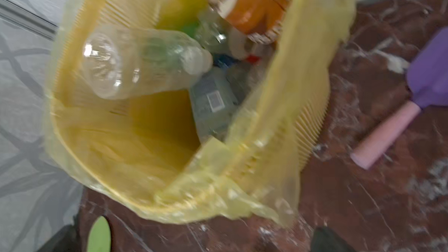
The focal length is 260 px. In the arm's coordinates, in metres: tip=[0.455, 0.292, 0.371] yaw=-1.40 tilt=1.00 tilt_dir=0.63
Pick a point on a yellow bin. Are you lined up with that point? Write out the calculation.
Yellow bin: at (127, 147)
Going straight down, the gripper lands at: (329, 210)
Offset right in the image ≈ -0.147 m
Offset up in the image ≈ 0.063 m
Image right, in the arm's axes = (cos(yaw), sin(yaw)) = (cos(-1.40), sin(-1.40)) = (0.170, -0.985)
Image up, in the arm's axes = (-sin(yaw), cos(yaw)) = (0.985, 0.170)
Move = offset right · image right + offset up · image up = -0.147 · (0.170, -0.985) + 0.063 · (0.985, 0.170) = (0.037, 0.156) m
Goal = tip + move = (0.455, 0.292) + (0.037, 0.156) = (0.492, 0.448) m
Distance to move = √(0.037² + 0.156²) = 0.160 m
Lined up (within 0.02 m)? 0.160 ≥ 0.02, so no
